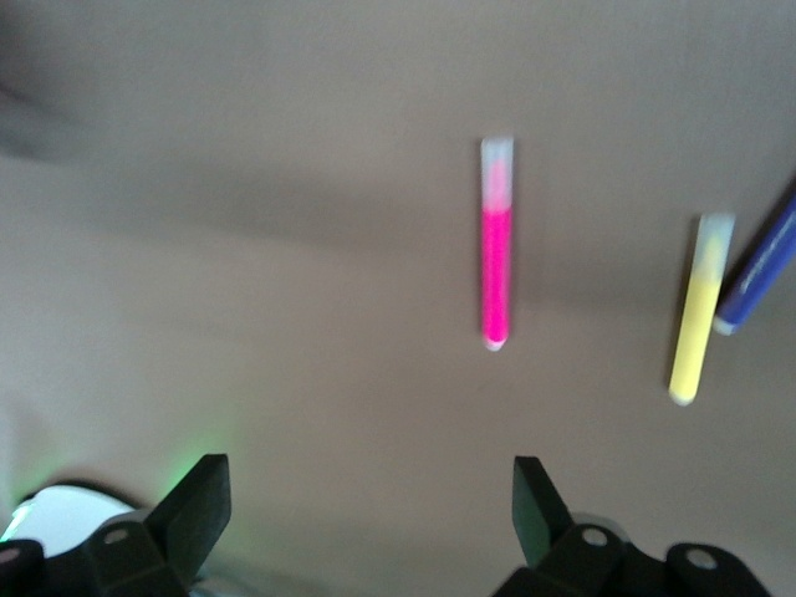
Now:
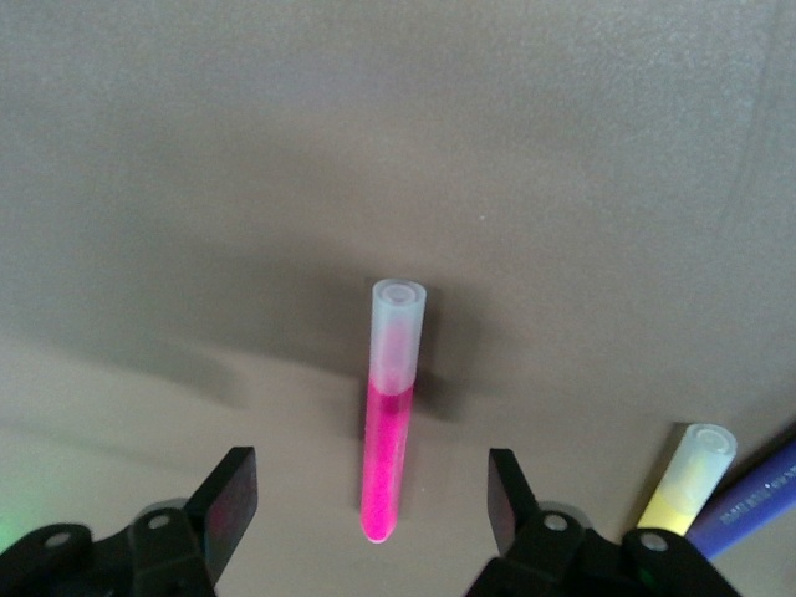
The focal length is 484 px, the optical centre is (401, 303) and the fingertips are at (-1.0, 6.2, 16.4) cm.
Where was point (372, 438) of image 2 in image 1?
[488, 253]
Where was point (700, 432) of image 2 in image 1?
[709, 221]
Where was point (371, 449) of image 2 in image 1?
[488, 262]
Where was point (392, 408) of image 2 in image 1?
[499, 224]
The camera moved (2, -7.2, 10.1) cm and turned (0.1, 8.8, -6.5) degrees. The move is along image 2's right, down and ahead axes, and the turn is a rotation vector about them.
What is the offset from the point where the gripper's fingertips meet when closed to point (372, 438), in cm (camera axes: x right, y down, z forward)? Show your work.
Match in image 1: (488, 253)
Lens distortion: small
Corrected for the turn = (488, 253) rotated by (-0.1, -8.8, 6.5) degrees = (418, 260)
Parallax in y = 260 - 438 = -178 px
Pixels from centre = 260 - 303 = -43 px
Depth = (focal length · move down - pixels from centre · move ahead) / parallax = (484 · (-7.2) - (-43) · 10.1) / (-178) = (-3484.8 - (-434.3)) / (-178) = -3050.5 / (-178) = 17.1 cm
Right of the camera = (x - centre x) · depth / focal length = (372 - 401) · 17.1 / 484 = -1.0 cm
Down from the camera = (y - centre y) · depth / focal length = (438 - 303) · 17.1 / 484 = 4.8 cm
From the fingertips = (right, down, depth) - fingertips = (-1.0, 4.8, 17.1) - (-1.0, 6.2, 16.4) = (0.0, -1.4, 0.7) cm
Between the fingers? maybe
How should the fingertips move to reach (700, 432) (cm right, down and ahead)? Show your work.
Match in image 1: (709, 221)
Lens distortion: small
Corrected for the turn = (709, 221) rotated by (-0.1, -8.8, 6.5) degrees = (620, 257)
Parallax in y = 257 - 432 = -175 px
Pixels from centre = 257 - 303 = -46 px
Depth = (focal length · move down - pixels from centre · move ahead) / parallax = (484 · (-7.2) - (-46) · 10.1) / (-175) = (-3484.8 - (-464.6)) / (-175) = -3020.2 / (-175) = 17.3 cm
Right of the camera = (x - centre x) · depth / focal length = (700 - 401) · 17.3 / 484 = 10.7 cm
Down from the camera = (y - centre y) · depth / focal length = (432 - 303) · 17.3 / 484 = 4.6 cm
From the fingertips = (right, down, depth) - fingertips = (10.7, 4.6, 17.3) - (-1.0, 6.2, 16.4) = (11.7, -1.6, 0.9) cm
Between the fingers? no
